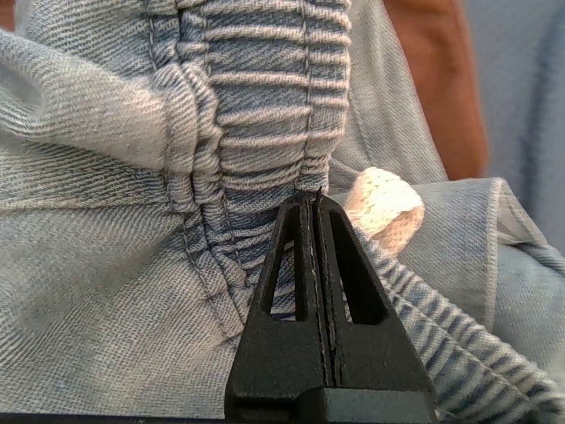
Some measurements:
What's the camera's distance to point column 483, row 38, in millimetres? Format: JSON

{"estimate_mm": 242}

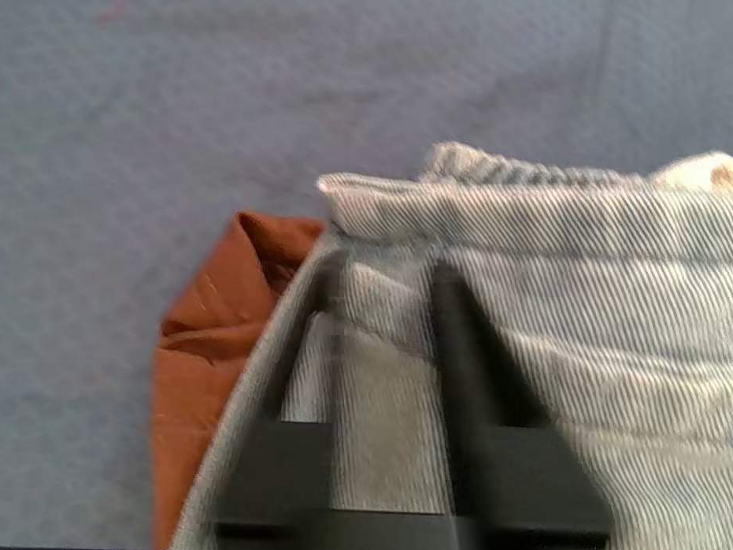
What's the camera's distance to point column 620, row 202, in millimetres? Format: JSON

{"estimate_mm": 136}

